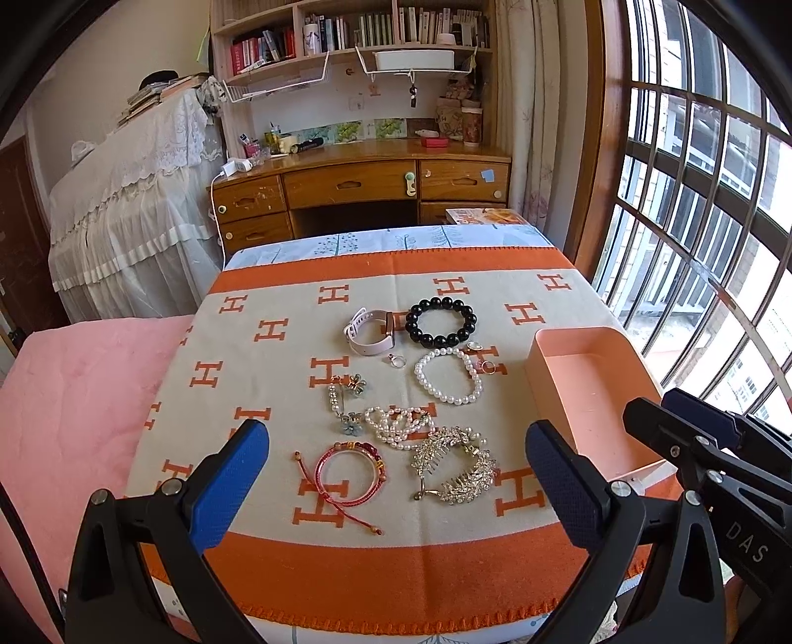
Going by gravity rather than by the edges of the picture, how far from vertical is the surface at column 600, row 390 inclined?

about 89 deg

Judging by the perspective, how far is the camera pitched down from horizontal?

about 42 deg

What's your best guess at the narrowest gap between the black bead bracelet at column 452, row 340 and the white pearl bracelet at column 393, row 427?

about 0.085 metres

